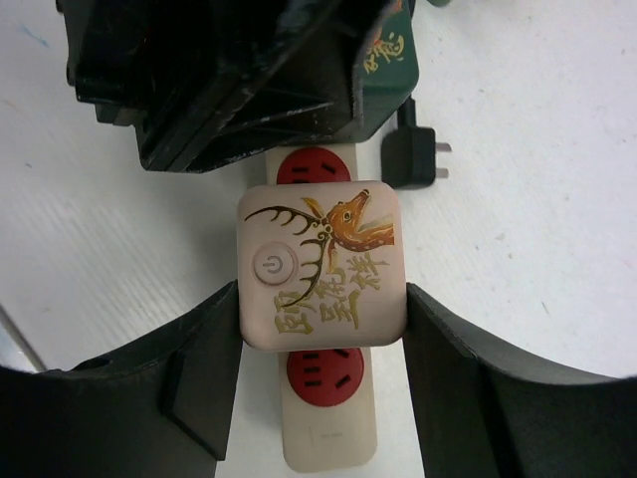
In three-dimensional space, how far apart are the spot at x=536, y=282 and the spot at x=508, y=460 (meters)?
0.242
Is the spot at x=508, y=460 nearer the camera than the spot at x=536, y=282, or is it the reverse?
spot at x=508, y=460
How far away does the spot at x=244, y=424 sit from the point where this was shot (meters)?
0.222
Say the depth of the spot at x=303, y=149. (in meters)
0.166
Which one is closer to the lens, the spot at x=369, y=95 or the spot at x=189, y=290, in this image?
spot at x=369, y=95
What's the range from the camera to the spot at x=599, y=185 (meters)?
0.293
